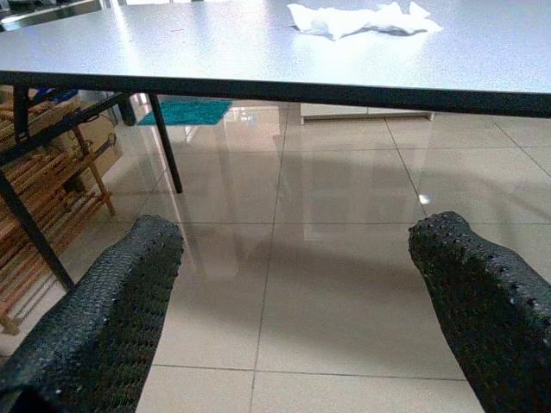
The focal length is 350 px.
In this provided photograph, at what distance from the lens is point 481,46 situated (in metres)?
0.397

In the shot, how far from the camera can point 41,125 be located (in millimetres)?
955

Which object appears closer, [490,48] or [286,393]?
[490,48]

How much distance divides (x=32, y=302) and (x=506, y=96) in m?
1.184

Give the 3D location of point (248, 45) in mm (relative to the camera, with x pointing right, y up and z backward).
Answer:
(-39, 228, -489)

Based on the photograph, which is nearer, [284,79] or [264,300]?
[284,79]

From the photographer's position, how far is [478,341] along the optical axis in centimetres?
7.4

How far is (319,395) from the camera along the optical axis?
0.762 metres

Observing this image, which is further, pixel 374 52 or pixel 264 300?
pixel 264 300

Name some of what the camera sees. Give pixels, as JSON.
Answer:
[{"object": "teal mat", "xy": [186, 110]}]

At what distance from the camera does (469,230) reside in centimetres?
8.7

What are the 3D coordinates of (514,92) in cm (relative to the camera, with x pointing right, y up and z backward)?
(19.7, 9.4, -28.7)

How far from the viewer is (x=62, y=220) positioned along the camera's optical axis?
1212 mm

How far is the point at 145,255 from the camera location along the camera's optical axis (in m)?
0.075

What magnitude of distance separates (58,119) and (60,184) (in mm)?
202

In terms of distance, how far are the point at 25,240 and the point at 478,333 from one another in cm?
122.5

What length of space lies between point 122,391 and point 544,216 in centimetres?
136.8

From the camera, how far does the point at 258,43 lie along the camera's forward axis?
49.3 cm
